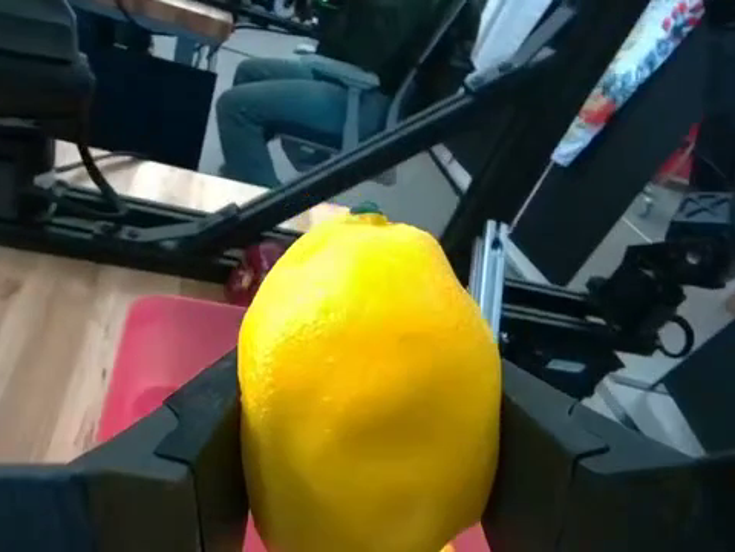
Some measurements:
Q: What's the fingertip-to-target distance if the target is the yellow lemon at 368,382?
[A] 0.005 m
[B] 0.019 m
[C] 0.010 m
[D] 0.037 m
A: [D] 0.037 m
